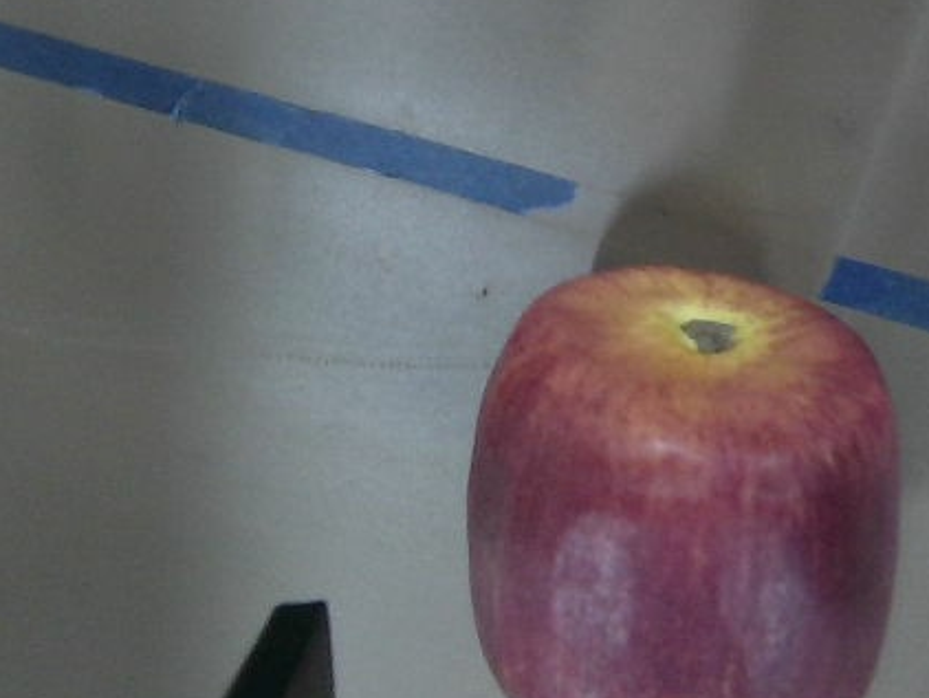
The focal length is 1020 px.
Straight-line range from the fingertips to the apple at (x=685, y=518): 2.8 centimeters.
